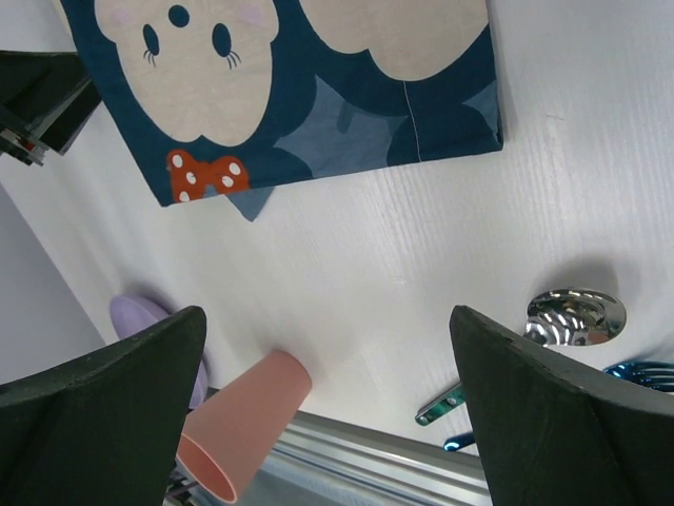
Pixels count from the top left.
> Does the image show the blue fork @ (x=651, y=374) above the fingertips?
No.
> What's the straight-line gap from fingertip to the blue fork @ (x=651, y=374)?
About 0.198 m.
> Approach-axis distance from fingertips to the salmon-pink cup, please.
About 0.032 m.
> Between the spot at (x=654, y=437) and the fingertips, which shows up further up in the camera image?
The fingertips.
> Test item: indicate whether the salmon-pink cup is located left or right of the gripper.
Left.
